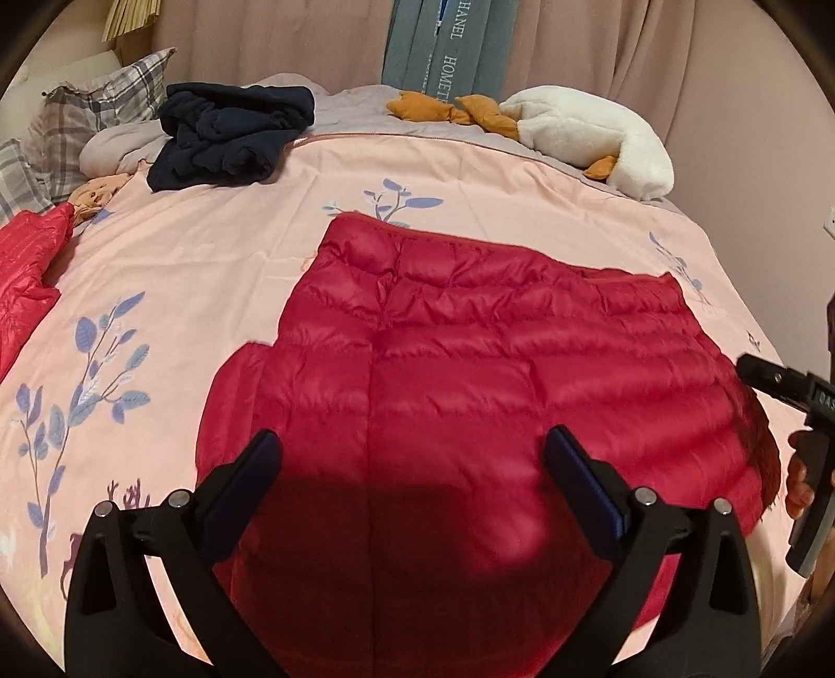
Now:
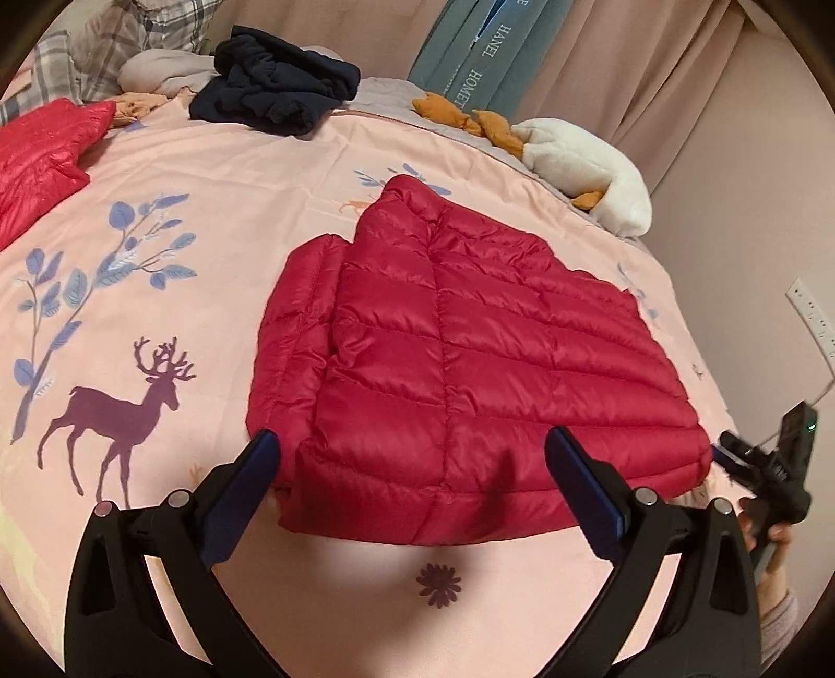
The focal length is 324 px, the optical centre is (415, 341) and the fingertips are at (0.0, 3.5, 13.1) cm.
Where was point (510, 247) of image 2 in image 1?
[494, 284]
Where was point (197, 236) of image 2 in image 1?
[150, 348]
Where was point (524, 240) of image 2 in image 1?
[514, 265]
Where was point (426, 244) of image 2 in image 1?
[379, 310]
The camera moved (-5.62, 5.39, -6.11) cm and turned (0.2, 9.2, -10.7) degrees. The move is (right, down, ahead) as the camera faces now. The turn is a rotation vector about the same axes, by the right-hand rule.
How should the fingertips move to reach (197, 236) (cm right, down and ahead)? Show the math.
Same point in image 1: (150, 348)
Lens distortion: too large to triangulate
Depth ~ 22.3 cm
Right of the camera ~ -18.9 cm
Down from the camera ~ -9.1 cm
From the fingertips = (right, down, depth) - fingertips = (-18.9, -9.1, 22.3) - (0.0, 3.5, 13.1) = (-18.9, -12.6, 9.2) cm
If I closed now, would that point be between the fingertips? no
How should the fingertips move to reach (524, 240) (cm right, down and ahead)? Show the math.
Same point in image 1: (514, 265)
Lens distortion: too large to triangulate
Depth ~ 25.7 cm
Right of the camera ~ 9.3 cm
Down from the camera ~ -8.7 cm
From the fingertips = (right, down, depth) - fingertips = (9.3, -8.7, 25.7) - (0.0, 3.5, 13.1) = (9.3, -12.2, 12.6) cm
If I closed now, would that point be between the fingertips? no
